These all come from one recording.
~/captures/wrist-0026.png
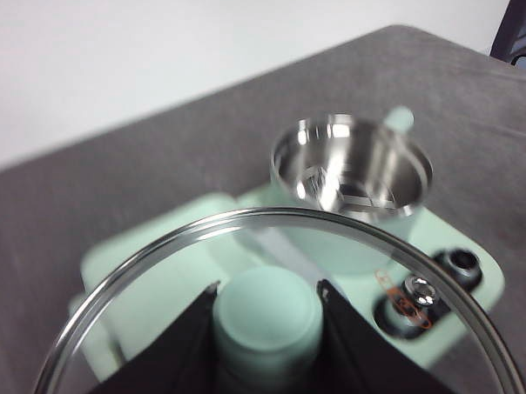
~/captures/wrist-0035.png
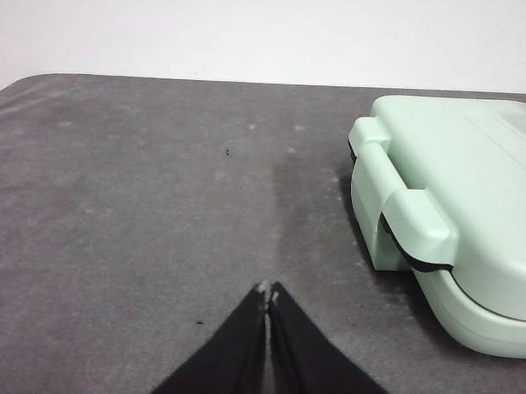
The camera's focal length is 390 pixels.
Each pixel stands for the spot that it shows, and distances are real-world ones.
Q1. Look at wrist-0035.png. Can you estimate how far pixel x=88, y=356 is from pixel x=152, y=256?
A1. 8.9 cm

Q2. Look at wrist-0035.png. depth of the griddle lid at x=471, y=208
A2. 22.3 cm

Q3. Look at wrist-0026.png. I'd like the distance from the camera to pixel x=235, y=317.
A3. 9.5 cm

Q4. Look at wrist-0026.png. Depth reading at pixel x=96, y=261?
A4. 36.5 cm

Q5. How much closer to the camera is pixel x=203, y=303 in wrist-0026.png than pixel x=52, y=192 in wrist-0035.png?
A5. 27.1 cm

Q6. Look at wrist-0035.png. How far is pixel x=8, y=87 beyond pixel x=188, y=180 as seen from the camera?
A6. 22.1 cm

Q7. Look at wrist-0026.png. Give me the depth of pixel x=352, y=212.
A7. 34.1 cm

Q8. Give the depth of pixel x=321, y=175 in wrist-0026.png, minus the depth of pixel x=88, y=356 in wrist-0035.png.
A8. 20.9 cm

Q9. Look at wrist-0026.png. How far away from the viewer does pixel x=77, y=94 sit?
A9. 60.4 cm

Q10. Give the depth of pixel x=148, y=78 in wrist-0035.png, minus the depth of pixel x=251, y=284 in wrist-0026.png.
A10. 58.4 cm

